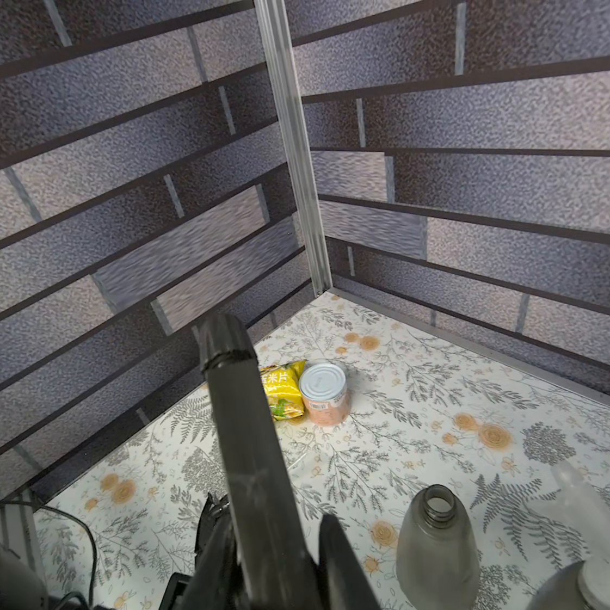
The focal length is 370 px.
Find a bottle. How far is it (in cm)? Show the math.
Location: (438, 561)
Endpoints: (397, 552), (477, 552)
Span in the image = 477 - 397 = 80 px
True span: about 7.1 cm
Depth = focal length * true span / span in the image = 370 * 7.1 / 80 = 32.8 cm
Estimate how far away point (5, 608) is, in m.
0.168
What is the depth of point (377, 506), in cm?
47.8
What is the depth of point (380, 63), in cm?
55.1
